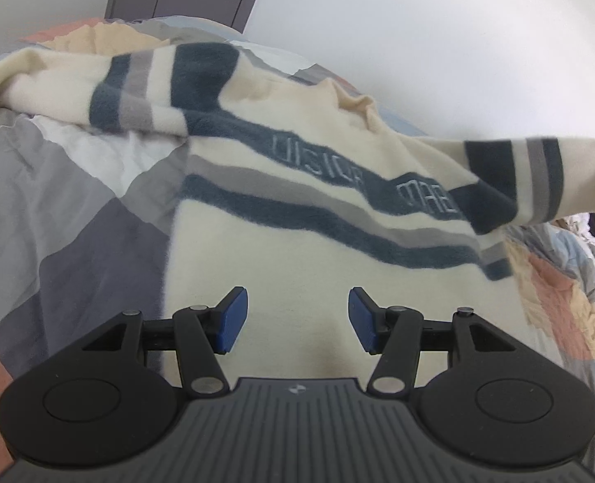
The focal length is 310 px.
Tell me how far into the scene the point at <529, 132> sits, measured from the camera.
Roughly 39.1 in.
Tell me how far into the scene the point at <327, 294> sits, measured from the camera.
Roughly 8.4 in.
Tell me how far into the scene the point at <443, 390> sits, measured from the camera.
Roughly 2.3 in.
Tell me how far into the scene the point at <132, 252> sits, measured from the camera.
Roughly 7.6 in.
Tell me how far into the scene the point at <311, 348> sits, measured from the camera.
Roughly 7.0 in.
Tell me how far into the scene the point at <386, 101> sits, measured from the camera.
Roughly 45.0 in.
